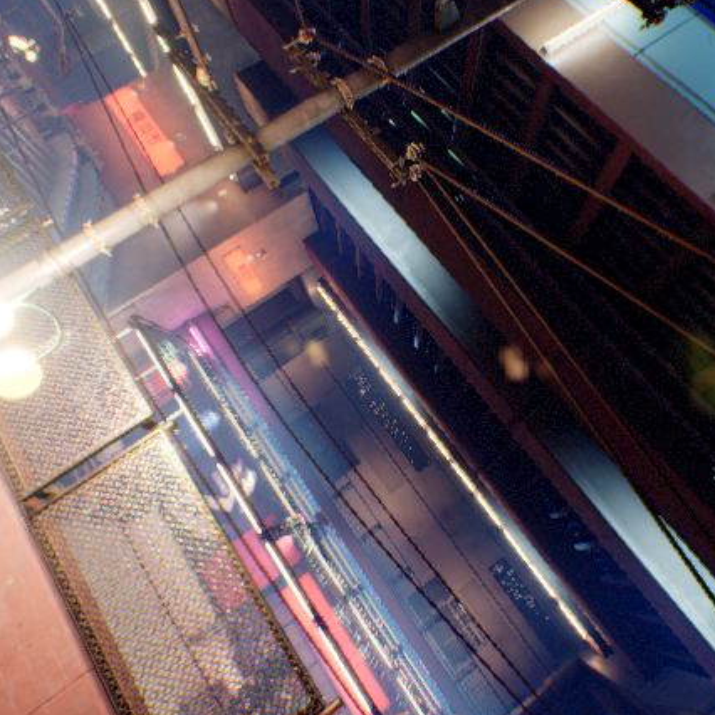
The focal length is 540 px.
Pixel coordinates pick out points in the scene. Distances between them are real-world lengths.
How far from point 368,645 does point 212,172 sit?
24830 millimetres

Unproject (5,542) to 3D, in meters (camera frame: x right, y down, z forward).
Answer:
(-2.65, 1.41, 4.33)

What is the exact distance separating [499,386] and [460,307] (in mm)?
2780

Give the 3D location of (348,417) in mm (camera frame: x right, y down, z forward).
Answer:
(-631, 5507, 49702)

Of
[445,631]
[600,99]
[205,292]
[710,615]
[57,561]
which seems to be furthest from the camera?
[445,631]

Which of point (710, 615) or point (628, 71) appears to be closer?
point (628, 71)

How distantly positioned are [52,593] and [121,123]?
104 feet

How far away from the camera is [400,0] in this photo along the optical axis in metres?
11.2

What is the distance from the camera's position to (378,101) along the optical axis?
40.3 ft

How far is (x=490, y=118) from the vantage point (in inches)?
428

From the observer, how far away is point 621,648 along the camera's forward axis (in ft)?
73.8

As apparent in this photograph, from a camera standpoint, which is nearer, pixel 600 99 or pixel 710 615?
pixel 600 99

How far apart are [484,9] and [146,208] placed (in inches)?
134

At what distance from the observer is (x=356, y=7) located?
12797 millimetres

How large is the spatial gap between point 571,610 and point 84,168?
33257mm

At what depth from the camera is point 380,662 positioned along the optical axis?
2417 cm

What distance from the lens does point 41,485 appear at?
4.38 metres

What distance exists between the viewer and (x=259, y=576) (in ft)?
85.1

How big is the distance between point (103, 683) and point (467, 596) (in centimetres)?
4451

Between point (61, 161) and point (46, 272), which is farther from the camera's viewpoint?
point (61, 161)

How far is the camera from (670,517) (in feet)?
34.5

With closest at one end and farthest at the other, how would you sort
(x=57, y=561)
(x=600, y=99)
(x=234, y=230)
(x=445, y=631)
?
(x=57, y=561)
(x=600, y=99)
(x=234, y=230)
(x=445, y=631)

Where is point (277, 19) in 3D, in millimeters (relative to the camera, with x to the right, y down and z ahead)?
(-1971, -8643, 13957)
